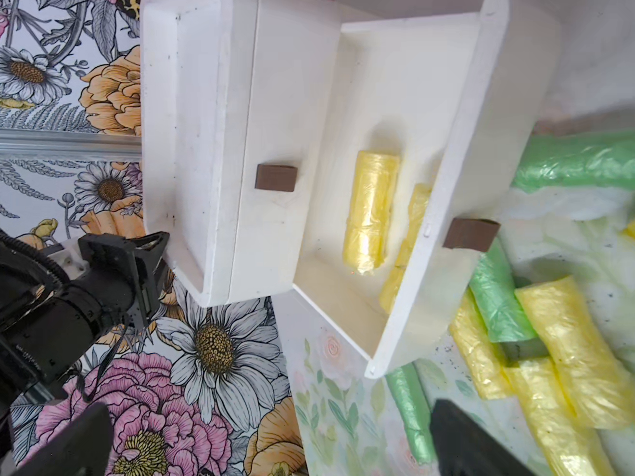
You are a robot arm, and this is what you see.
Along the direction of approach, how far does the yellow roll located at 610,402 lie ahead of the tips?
9.4 cm
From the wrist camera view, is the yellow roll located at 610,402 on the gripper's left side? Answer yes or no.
No
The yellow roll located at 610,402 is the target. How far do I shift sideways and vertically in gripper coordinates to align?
24.1 cm right / 11.7 cm down
